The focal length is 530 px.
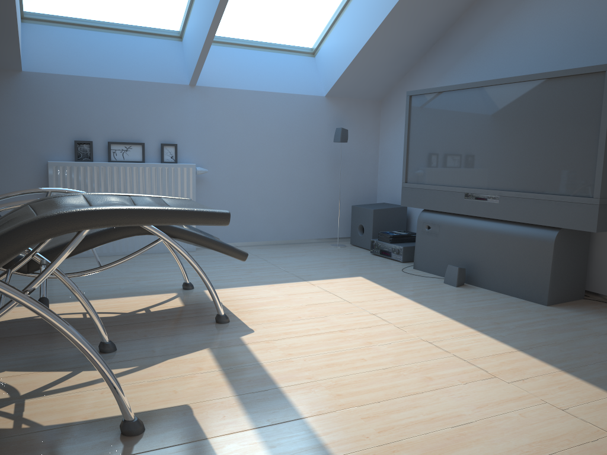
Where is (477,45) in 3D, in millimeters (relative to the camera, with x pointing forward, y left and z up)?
(4364, -1444, 1513)

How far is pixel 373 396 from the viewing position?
1.97 meters

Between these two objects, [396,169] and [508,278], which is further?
[396,169]

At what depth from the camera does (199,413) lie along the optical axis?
1.80 m

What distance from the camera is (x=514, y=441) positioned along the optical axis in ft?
5.50

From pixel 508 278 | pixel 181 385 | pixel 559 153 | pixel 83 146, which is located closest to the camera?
pixel 181 385

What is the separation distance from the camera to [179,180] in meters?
4.68

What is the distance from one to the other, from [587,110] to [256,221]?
10.1ft

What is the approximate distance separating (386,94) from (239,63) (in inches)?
61.8

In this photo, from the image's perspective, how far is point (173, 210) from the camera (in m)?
1.71

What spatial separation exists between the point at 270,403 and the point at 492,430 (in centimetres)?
76

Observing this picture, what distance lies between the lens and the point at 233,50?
5112 mm

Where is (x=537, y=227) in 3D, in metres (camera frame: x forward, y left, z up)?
(3.37, -1.50, 0.00)

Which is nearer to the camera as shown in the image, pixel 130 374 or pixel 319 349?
pixel 130 374

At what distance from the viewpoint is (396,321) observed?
2894mm

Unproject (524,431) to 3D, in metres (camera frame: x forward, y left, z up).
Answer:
(1.74, -0.73, -0.68)

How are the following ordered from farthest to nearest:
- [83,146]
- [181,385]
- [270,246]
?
[270,246] > [83,146] > [181,385]

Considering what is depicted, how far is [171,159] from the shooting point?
4.71 metres

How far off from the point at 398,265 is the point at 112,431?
312 cm

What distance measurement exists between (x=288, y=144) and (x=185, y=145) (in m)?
1.03

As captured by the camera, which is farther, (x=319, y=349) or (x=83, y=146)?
(x=83, y=146)

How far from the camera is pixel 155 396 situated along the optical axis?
1.93 metres

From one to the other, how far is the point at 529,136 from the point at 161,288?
102 inches
